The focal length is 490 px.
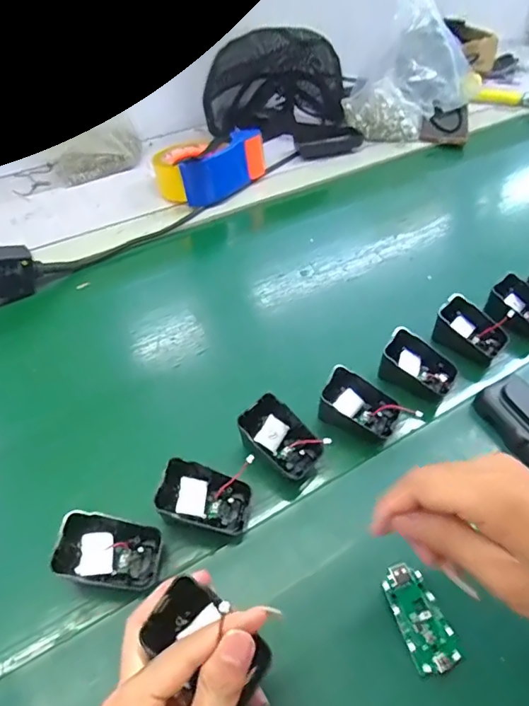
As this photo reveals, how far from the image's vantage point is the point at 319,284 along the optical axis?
1.866ft

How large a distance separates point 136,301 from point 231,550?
1.605 ft

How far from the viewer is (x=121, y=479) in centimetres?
74.3

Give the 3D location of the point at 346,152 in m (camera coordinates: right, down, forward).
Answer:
(0.134, -0.327, 0.792)

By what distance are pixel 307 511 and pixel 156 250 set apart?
1.594 ft

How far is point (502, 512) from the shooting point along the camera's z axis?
233 mm

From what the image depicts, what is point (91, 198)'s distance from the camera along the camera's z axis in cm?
72.3

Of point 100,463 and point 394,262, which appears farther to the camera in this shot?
point 100,463

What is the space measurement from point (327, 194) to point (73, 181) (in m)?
0.45

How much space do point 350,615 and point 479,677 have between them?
96 mm

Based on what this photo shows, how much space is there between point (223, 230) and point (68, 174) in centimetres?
26.2

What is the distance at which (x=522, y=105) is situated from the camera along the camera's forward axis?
0.90 metres

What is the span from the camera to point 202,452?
2.631ft

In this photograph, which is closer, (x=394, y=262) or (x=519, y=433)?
(x=519, y=433)

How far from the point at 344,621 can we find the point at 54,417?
50.0 centimetres

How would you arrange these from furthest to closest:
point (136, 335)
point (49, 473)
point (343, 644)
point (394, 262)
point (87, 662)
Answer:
1. point (136, 335)
2. point (49, 473)
3. point (394, 262)
4. point (343, 644)
5. point (87, 662)

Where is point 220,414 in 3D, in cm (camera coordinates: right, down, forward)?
(-7.4, 10.4, 81.5)

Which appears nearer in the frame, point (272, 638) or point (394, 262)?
point (272, 638)

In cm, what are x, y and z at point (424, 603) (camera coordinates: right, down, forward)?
(10.8, 16.9, 32.9)

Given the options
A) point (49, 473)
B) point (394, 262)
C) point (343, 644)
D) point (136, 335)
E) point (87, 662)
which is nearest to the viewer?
point (87, 662)

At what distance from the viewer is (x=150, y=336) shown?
77.2cm

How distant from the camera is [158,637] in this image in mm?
272

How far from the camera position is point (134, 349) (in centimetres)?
76.2
